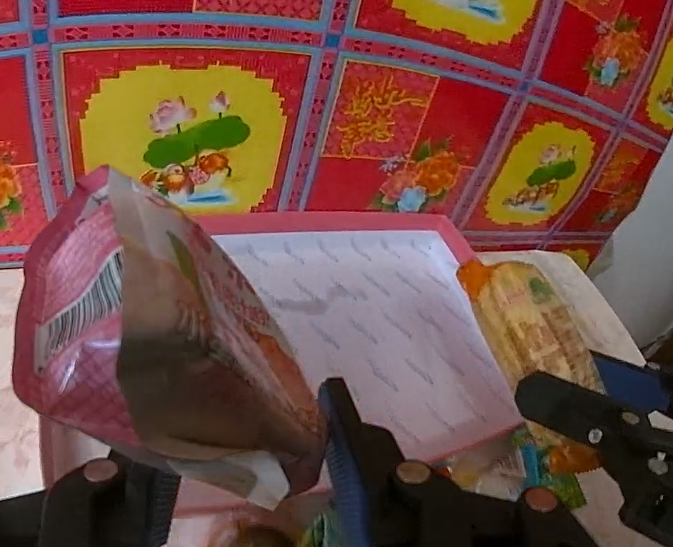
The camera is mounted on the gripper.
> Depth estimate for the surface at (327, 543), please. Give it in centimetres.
15.3cm
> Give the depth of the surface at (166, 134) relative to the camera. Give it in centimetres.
21.6cm
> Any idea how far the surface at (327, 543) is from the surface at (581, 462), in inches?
4.2in
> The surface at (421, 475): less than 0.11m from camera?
yep
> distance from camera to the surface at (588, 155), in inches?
13.6in
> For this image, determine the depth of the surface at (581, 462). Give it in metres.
0.141m
